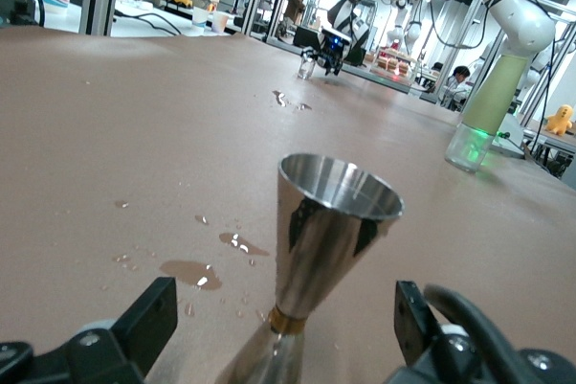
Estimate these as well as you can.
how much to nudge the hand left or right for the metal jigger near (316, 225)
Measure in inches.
right: 0.5 inches
